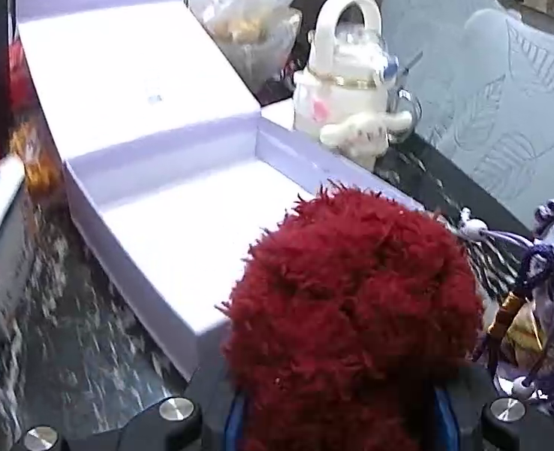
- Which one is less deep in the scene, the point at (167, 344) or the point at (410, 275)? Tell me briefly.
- The closer one is the point at (410, 275).
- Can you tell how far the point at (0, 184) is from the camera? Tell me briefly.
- Estimated at 0.293 m.
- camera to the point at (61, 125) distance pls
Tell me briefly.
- The depth is 0.381 m.
